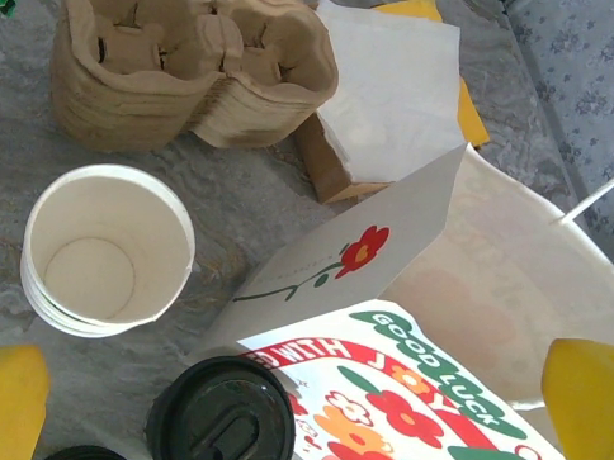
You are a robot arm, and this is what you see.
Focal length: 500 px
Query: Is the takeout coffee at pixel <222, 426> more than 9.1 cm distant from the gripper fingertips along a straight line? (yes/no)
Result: Yes.
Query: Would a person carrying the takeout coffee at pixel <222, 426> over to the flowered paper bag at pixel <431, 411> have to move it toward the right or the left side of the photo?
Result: right
